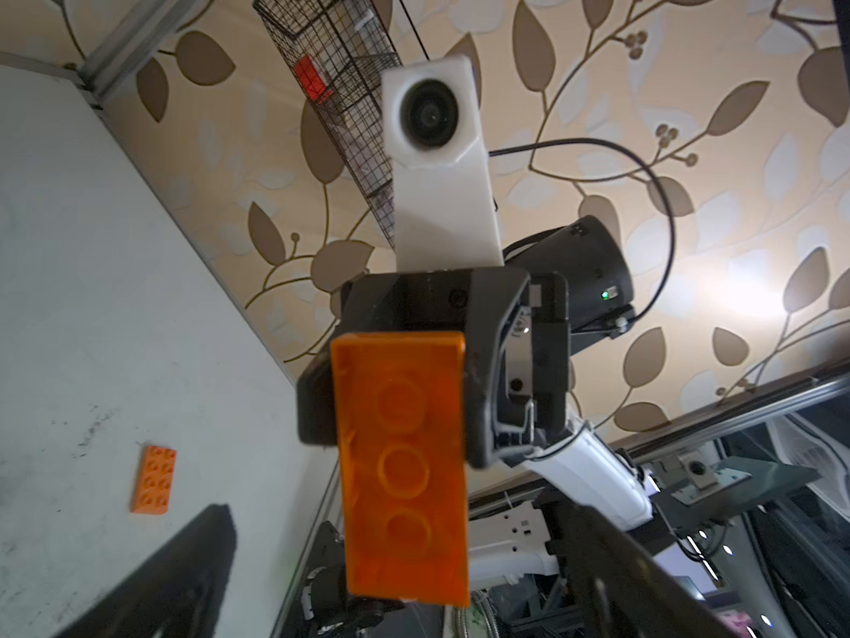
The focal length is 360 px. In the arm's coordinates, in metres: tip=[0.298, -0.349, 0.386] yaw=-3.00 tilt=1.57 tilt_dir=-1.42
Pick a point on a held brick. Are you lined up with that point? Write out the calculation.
Held brick: at (404, 473)
Where the gripper would land if lowered straight down: (401, 523)
Gap right in the picture ≈ -0.008 m
Gap up in the picture ≈ 0.006 m
Picture right, in the arm's axes = (cos(yaw), sin(yaw)) = (cos(-3.00), sin(-3.00)) = (-0.990, -0.141)
Picture up, in the arm's axes = (-sin(yaw), cos(yaw)) = (0.141, -0.990)
Move = gap right × picture right + gap up × picture up = -0.008 × (-0.990, -0.141) + 0.006 × (0.141, -0.990) = (0.009, -0.005) m
Target = tip + move = (0.298, -0.349) + (0.009, -0.005) = (0.307, -0.354) m
Distance to move = √(0.009² + (-0.005)²) = 0.010 m
Lined up (within 0.02 m)? 0.010 < 0.02, so yes
